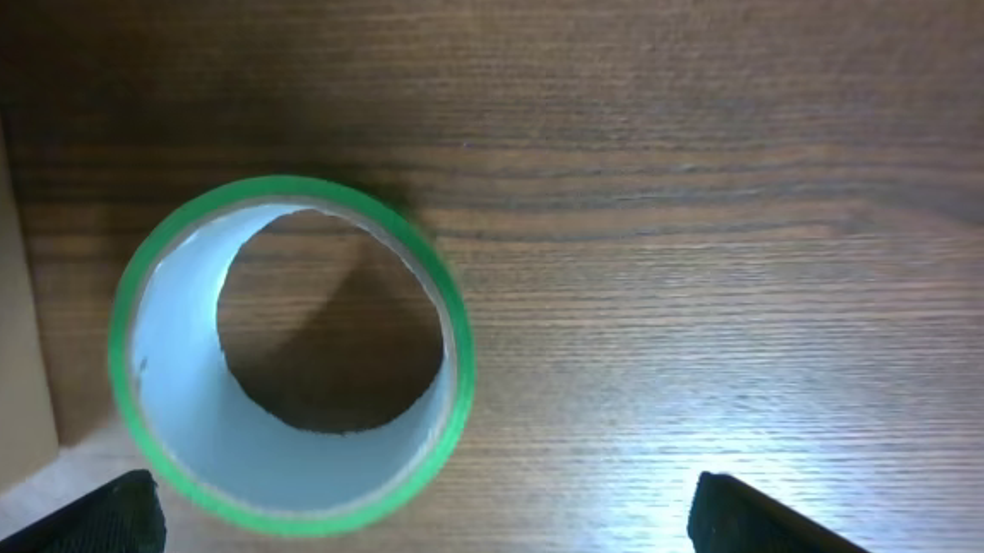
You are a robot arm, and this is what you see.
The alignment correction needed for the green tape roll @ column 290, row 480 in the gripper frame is 41 millimetres left and 43 millimetres down.
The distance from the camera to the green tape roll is 159 millimetres.
